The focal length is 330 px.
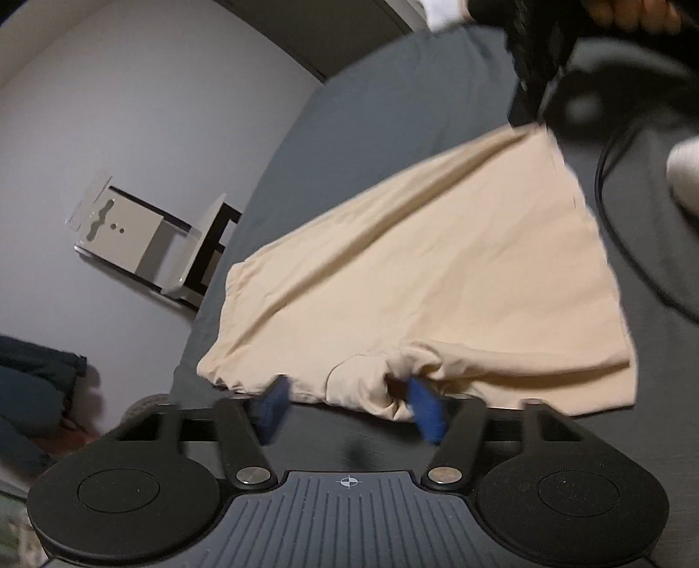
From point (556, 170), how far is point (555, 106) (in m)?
0.085

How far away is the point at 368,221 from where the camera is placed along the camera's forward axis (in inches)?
10.68

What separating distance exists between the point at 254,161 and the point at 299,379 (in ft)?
6.111

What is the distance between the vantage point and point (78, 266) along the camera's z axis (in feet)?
3.673

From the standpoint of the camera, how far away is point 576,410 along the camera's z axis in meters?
0.109

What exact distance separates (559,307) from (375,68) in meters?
0.614

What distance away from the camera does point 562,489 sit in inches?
1.96

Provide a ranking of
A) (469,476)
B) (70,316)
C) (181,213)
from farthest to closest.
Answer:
1. (181,213)
2. (70,316)
3. (469,476)

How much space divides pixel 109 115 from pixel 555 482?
197.2 cm

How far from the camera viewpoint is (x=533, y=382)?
0.127m

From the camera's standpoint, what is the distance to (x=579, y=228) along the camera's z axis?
14.2 cm

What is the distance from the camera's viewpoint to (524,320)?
0.145 m

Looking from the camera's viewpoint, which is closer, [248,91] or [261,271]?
[261,271]

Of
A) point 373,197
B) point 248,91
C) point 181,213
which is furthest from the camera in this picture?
point 248,91

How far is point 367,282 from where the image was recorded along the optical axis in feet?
0.825

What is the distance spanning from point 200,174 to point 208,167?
6.7 centimetres

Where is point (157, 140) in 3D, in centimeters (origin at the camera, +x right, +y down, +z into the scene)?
(-99.6, -86.7, 136.4)

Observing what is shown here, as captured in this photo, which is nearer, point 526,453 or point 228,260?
point 526,453

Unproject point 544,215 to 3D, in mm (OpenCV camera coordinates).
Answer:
(116, -53, 162)

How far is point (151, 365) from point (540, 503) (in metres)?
1.662

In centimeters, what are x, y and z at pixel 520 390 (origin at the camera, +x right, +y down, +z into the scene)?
(7.8, 3.8, 12.9)

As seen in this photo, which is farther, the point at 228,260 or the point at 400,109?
the point at 228,260

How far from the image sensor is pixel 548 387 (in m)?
0.122
